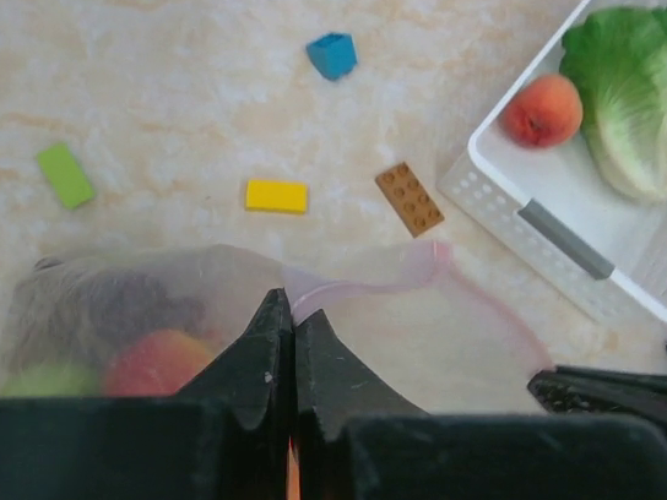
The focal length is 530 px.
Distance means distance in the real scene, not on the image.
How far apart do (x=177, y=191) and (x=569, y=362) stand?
365 millimetres

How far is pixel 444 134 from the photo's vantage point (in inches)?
20.16

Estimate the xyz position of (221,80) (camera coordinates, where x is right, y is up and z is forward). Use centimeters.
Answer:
(-10.3, 15.5, 47.5)

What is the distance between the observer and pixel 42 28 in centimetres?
44.9

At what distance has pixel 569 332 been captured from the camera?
0.481 m

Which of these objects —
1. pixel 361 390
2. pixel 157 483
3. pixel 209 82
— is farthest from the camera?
pixel 209 82

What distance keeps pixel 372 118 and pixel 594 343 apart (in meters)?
0.282

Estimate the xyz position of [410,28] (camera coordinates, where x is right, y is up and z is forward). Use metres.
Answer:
(0.077, 0.225, 0.540)

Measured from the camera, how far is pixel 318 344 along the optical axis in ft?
0.345

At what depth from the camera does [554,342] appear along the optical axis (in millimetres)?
475

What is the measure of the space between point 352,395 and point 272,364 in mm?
18

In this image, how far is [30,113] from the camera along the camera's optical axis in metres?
0.424

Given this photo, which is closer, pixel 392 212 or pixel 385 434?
pixel 385 434

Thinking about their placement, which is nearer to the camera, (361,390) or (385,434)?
(385,434)

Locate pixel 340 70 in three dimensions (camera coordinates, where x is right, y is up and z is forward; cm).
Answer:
(0.5, 16.7, 49.0)

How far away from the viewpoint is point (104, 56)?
0.455 meters

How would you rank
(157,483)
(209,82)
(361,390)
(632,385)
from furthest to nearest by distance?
(209,82) → (632,385) → (361,390) → (157,483)

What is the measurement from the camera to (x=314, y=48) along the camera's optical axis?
0.486 meters

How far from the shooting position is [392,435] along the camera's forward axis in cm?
3.4

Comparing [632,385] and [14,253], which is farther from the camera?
[14,253]

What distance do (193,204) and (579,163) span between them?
1.221ft

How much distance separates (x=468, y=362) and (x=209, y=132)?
0.294 metres

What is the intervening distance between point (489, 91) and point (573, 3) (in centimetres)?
17.2
